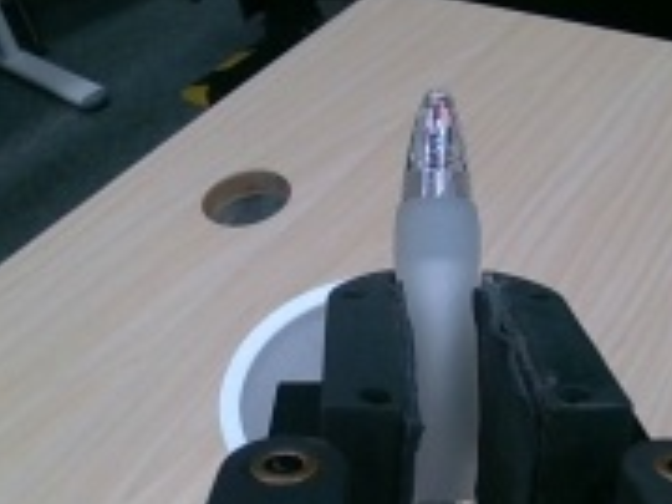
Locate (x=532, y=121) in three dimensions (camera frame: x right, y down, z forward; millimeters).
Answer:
(114, -75, 470)

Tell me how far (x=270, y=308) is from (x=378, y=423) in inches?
12.35

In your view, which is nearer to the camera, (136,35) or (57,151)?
(57,151)

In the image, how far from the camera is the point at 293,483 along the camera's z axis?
0.069 m

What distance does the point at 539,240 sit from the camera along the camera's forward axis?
39.4cm

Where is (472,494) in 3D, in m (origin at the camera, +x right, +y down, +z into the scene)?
(0.018, 0.032, 0.104)

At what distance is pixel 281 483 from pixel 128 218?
0.408 metres

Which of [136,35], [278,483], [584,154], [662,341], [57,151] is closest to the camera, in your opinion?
[278,483]

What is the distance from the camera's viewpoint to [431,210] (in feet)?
0.402

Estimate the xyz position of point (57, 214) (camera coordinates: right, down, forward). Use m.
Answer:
(-0.540, -0.071, 1.612)

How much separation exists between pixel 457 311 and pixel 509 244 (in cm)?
29.2

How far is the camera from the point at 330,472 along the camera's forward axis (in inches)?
2.79

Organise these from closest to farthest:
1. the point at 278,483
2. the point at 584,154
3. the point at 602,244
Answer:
the point at 278,483, the point at 602,244, the point at 584,154

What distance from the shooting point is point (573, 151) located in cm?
44.4

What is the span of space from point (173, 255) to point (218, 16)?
1856 millimetres

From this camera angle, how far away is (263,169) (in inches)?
18.73

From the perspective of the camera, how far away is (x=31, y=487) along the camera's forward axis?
1.087ft

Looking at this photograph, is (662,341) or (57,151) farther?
(57,151)

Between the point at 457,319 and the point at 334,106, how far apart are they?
1.368 ft

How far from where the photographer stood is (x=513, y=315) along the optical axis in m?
0.095

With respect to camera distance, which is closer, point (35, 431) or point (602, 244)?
point (35, 431)

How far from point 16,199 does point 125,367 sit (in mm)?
1415

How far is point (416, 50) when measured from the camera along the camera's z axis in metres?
0.552
